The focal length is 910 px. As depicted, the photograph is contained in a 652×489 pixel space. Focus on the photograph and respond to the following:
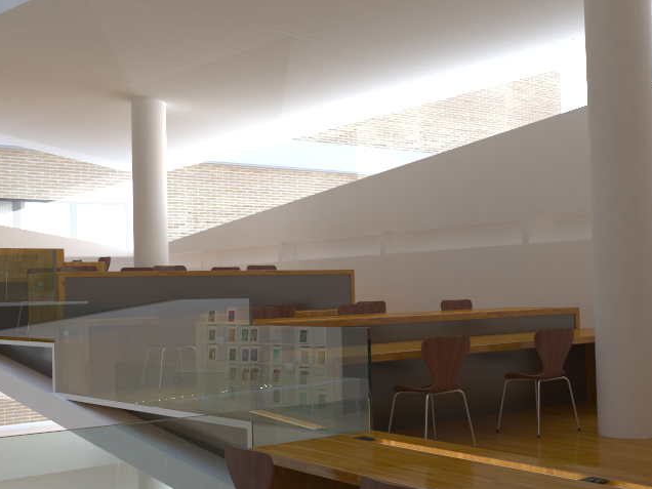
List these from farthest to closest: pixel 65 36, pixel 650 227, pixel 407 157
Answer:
1. pixel 407 157
2. pixel 65 36
3. pixel 650 227

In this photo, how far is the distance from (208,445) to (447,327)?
109 inches

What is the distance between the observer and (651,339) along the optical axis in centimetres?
562

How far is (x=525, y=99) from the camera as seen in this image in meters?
8.95

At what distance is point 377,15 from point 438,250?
285 centimetres

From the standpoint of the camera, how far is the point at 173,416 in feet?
20.9

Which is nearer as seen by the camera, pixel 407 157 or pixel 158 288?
pixel 158 288

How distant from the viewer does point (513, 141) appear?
8.92m

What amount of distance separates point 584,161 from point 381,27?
2.21 metres

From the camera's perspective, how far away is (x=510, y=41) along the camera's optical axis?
27.8 ft

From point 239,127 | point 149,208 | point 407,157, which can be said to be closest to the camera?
point 407,157

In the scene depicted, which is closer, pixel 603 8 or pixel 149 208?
pixel 603 8

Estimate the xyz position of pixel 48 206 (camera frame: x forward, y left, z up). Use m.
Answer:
(15.27, 4.57, 0.62)

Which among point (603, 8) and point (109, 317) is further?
point (109, 317)

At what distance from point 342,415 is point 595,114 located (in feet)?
8.61

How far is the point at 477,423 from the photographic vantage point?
6414 millimetres

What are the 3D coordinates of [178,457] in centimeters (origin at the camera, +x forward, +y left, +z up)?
(427, 69, -100)

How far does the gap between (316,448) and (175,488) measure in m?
0.68

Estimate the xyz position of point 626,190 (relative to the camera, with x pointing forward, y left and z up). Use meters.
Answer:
(5.66, -1.90, 0.34)

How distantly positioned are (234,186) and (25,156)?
3887 millimetres

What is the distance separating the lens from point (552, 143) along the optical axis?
335 inches

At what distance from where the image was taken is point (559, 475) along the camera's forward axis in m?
3.60

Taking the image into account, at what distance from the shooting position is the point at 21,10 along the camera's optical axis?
854 centimetres
